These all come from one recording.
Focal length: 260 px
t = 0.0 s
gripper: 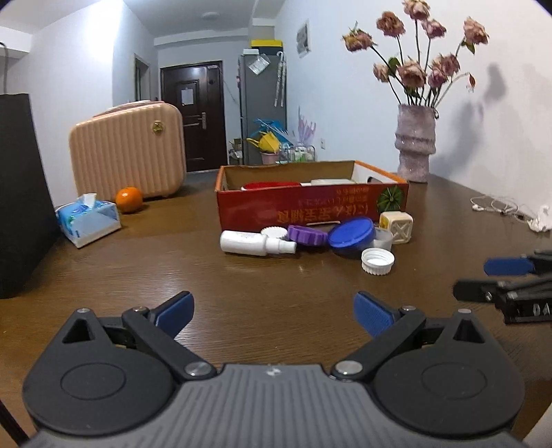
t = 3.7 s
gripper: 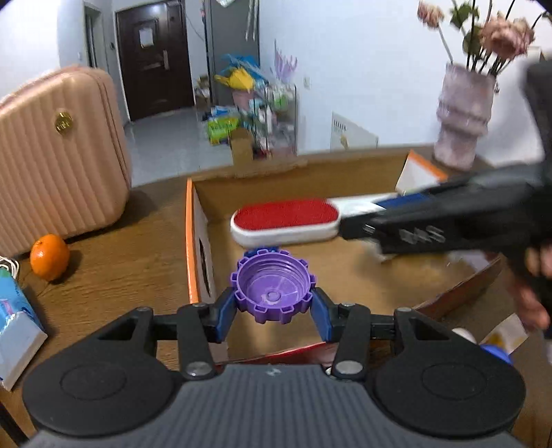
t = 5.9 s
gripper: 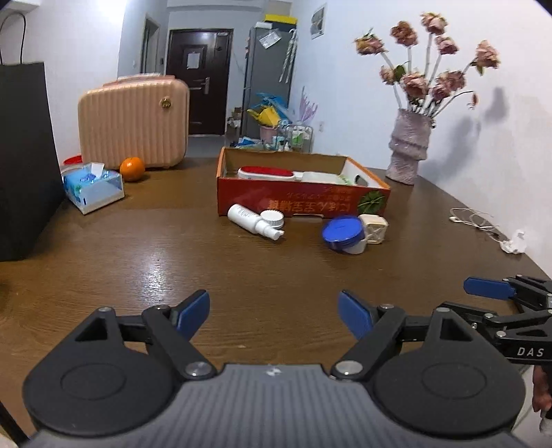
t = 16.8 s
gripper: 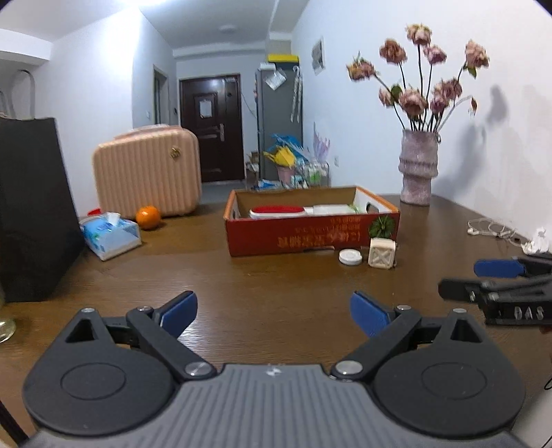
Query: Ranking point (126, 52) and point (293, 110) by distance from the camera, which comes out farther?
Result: That would be point (293, 110).
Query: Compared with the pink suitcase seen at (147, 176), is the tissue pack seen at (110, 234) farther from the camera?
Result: no
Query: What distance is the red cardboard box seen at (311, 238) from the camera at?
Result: That's 17.9 in.
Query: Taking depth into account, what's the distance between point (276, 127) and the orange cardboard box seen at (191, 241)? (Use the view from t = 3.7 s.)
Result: Close to 74.6 in.
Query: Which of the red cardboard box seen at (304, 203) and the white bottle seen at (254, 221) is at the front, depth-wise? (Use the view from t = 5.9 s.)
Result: Going with the white bottle.
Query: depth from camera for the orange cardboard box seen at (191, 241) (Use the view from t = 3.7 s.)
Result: Close to 8.1 in.
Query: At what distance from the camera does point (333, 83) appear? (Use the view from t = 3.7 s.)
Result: Roughly 50.6 in from the viewpoint.
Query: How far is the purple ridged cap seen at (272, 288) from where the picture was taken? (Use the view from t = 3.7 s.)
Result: I'd estimate 5.8 in.
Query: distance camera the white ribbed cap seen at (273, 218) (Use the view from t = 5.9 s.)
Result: The white ribbed cap seen at (273, 218) sits about 16.6 in away.
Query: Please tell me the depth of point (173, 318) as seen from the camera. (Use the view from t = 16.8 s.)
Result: 4.2 in, roughly.
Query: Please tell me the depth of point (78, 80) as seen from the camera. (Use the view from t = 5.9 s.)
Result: Looks like 72.1 in.
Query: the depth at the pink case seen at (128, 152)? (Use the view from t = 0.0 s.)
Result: I'd estimate 20.7 in.
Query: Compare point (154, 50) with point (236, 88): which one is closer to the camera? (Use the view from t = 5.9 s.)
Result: I'd say point (154, 50).
